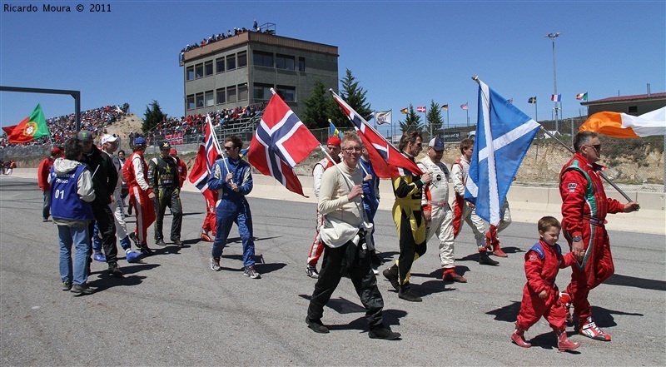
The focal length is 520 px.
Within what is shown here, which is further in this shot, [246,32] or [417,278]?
[246,32]

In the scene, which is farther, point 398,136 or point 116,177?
point 398,136

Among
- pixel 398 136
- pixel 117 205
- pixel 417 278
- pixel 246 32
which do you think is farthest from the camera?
pixel 246 32

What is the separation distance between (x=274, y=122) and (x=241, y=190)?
49.7 inches

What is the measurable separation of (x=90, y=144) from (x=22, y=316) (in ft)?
8.04

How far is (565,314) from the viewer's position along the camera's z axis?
4.54 metres

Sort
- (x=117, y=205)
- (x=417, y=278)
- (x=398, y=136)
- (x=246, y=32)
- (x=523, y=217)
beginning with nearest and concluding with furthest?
1. (x=417, y=278)
2. (x=117, y=205)
3. (x=523, y=217)
4. (x=398, y=136)
5. (x=246, y=32)

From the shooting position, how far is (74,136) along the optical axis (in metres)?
6.72

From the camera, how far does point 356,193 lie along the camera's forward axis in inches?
189

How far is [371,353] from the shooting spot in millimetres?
4449

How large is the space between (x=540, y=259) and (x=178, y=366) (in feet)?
10.6

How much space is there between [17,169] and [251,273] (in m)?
55.5

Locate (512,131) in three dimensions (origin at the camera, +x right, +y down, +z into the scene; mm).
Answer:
(1901, -556, 5465)

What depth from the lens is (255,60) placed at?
169ft

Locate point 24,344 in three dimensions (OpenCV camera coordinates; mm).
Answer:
(-2879, 1499, 4812)

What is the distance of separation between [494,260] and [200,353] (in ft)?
16.9

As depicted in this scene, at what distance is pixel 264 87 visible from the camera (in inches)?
2052

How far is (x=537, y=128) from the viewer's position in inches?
212

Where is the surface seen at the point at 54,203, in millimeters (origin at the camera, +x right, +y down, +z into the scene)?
(-3443, 247, 6375)

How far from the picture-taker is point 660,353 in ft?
14.5

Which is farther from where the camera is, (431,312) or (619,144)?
(619,144)

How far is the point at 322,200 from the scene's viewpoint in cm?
490

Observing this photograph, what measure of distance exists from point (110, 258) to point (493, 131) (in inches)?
214
